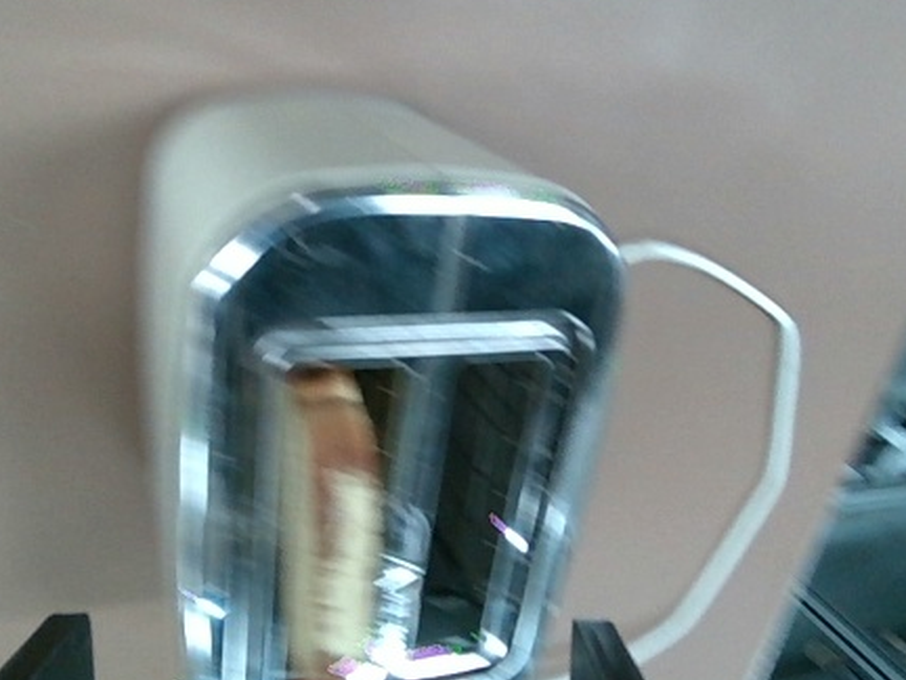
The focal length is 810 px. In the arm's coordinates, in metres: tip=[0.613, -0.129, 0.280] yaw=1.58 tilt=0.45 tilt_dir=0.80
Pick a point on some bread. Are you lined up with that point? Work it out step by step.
Bread: at (330, 527)
Where the gripper would land: (249, 410)
Offset right in the image ≈ 0.018 m
Offset up in the image ≈ -0.032 m
Image right, in the arm's axes = (cos(yaw), sin(yaw)) = (cos(1.58), sin(1.58)) = (-0.009, 1.000)
Image up, in the arm's axes = (-sin(yaw), cos(yaw)) = (-1.000, -0.009)
Move = offset right * image right + offset up * image up = 0.018 * (-0.009, 1.000) + (-0.032) * (-1.000, -0.009) = (0.032, 0.018) m
New position = tip + move = (0.613, -0.129) + (0.032, 0.018) = (0.645, -0.111) m
Length of the move = sqrt(0.032^2 + 0.018^2) = 0.037 m
Lined up (within 0.02 m)? 0.037 >= 0.02, so no
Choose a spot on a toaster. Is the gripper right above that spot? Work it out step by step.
Toaster: at (399, 443)
Where the gripper would land: (249, 410)
Offset right in the image ≈ 0.050 m
Offset up in the image ≈ -0.024 m
Image right, in the arm's axes = (cos(yaw), sin(yaw)) = (cos(1.58), sin(1.58)) = (-0.009, 1.000)
Image up, in the arm's axes = (-sin(yaw), cos(yaw)) = (-1.000, -0.009)
Move = offset right * image right + offset up * image up = 0.050 * (-0.009, 1.000) + (-0.024) * (-1.000, -0.009) = (0.024, 0.050) m
New position = tip + move = (0.613, -0.129) + (0.024, 0.050) = (0.637, -0.079) m
Length of the move = sqrt(0.024^2 + 0.050^2) = 0.055 m
Lined up (within 0.02 m)? 0.055 >= 0.02, so no
